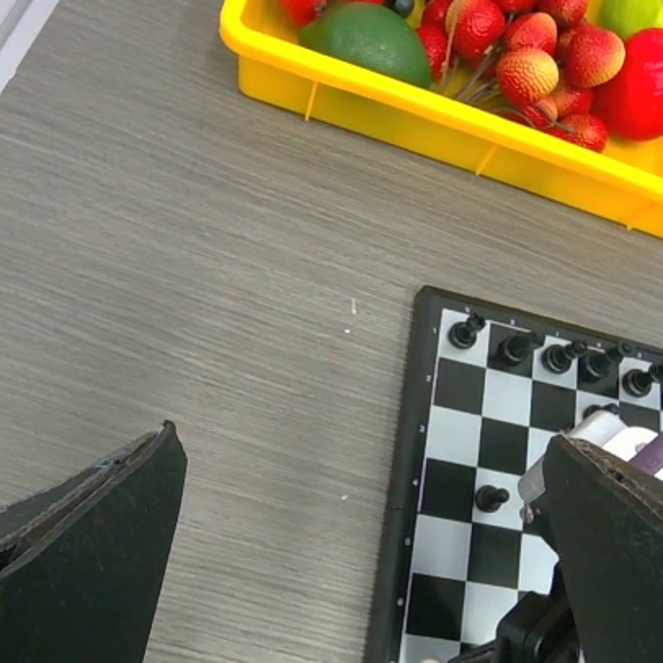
**Question:** If the camera panned right, would the small black pawn @ <490, 498>'s distance from the centre of the view grow? Answer in JSON.
**Answer:** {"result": "no"}

**Question:** The small black pawn @ <490, 498> would fall on which page of a book spread, right or left, if the image is printed mirrored? Answer in JSON.
**Answer:** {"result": "left"}

**Question:** To get the board @ <480, 418> out of the picture by the shortest sideways route, do I slide it right or left? Answer in JSON.
**Answer:** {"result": "right"}

**Question:** For someone being photographed and looking back at this camera, is the board @ <480, 418> on their right or left? Answer in JSON.
**Answer:** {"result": "left"}

